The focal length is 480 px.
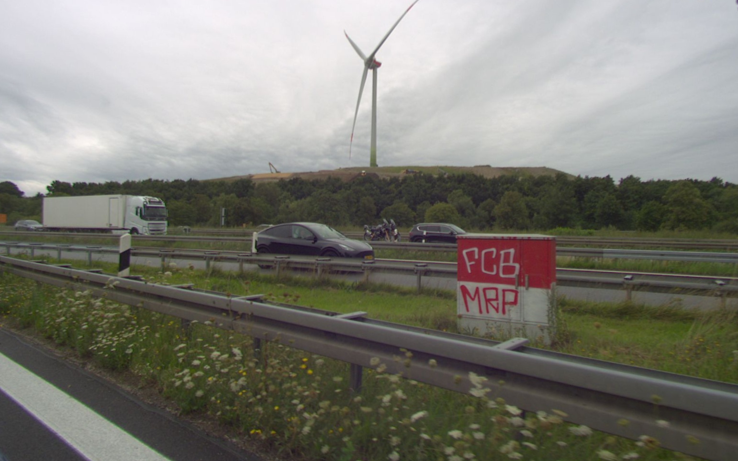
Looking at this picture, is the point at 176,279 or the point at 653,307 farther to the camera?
the point at 176,279

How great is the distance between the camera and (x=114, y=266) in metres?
16.3

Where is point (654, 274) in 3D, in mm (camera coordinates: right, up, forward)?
(5081, -746, 8632)

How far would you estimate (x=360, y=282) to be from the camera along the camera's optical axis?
12014mm

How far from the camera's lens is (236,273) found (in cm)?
1385

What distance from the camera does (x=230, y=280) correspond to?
1294 cm

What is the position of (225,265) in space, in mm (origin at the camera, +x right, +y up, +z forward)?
(-4034, -934, 13315)

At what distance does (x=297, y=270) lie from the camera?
38.3 feet

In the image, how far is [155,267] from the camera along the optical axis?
1542 centimetres

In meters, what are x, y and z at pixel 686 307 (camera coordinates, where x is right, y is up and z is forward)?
(5.16, -1.22, 7.94)

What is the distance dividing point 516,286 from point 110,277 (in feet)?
41.3

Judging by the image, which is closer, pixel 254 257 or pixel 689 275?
pixel 689 275

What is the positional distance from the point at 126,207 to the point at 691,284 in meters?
43.6

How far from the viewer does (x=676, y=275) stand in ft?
26.9

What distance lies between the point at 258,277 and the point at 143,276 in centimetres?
443

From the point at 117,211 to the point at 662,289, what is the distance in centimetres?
4417

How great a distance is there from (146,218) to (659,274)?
43250 mm

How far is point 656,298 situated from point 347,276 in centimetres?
611

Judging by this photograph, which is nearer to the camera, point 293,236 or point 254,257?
point 254,257

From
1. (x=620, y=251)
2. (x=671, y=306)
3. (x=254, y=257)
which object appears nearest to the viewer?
(x=671, y=306)

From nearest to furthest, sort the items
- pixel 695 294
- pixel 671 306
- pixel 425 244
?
pixel 695 294, pixel 671 306, pixel 425 244

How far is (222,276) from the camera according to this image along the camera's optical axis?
43.4 feet

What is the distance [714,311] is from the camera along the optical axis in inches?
303
